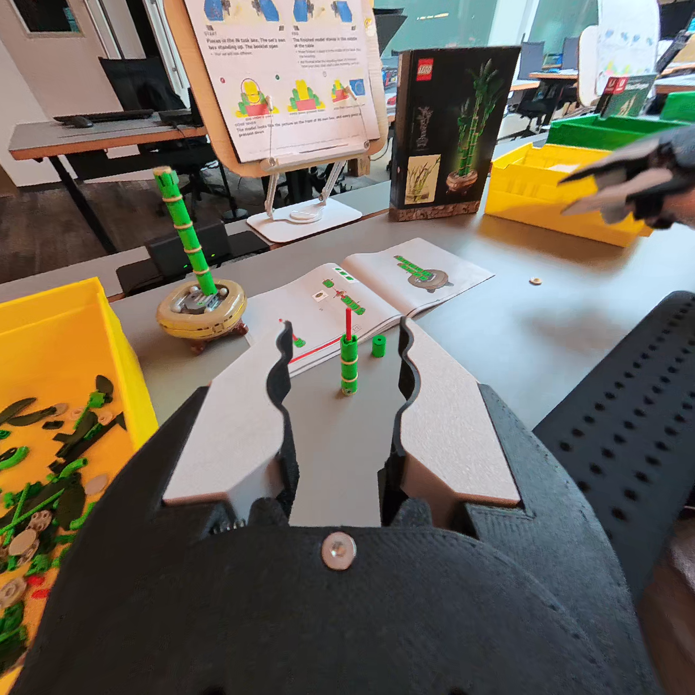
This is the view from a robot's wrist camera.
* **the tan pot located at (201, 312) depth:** 34.1 centimetres
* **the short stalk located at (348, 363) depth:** 27.6 centimetres
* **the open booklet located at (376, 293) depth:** 44.7 centimetres
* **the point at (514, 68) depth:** 49.5 centimetres
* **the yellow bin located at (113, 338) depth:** 23.5 centimetres
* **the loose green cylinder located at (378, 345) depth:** 33.7 centimetres
